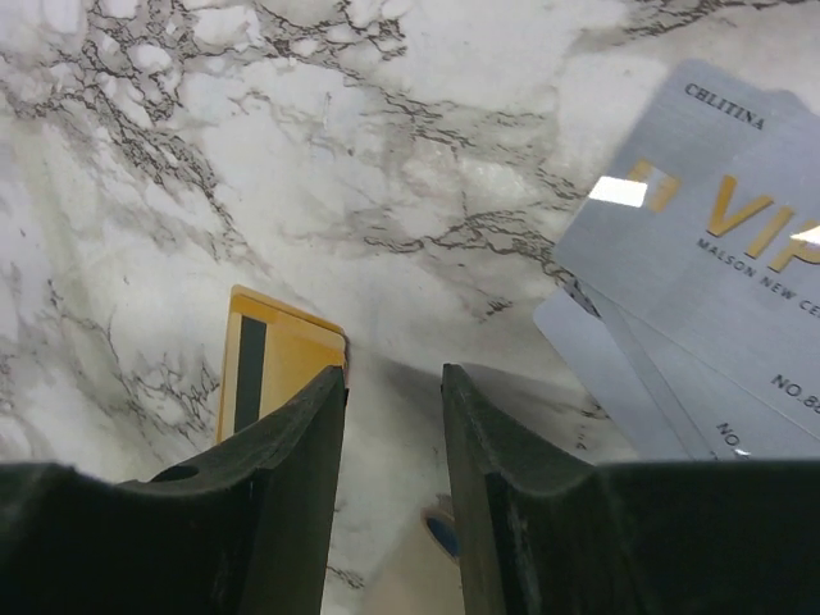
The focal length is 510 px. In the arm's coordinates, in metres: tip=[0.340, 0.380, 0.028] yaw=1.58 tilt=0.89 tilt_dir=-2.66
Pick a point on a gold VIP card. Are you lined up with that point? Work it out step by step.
Gold VIP card: pixel (279, 346)
Where the gripper would land, going straight down: (412, 368)
Offset right in the picture ≈ -0.055 m
Offset up in the picture ≈ 0.004 m
Picture right, in the arm's axes = (cos(yaw), sin(yaw)) = (cos(1.58), sin(1.58)) = (-0.009, 1.000)
Picture up, in the arm's axes = (-sin(yaw), cos(yaw)) = (-1.000, -0.009)
Move = offset right × picture right + offset up × picture up = -0.055 × (-0.009, 1.000) + 0.004 × (-1.000, -0.009) = (-0.004, -0.055) m
Target = tip + move = (0.340, 0.380) + (-0.004, -0.055) = (0.336, 0.325) m
Distance to move = √((-0.004)² + (-0.055)²) = 0.055 m
Lined up (within 0.02 m)? 0.055 ≥ 0.02, so no
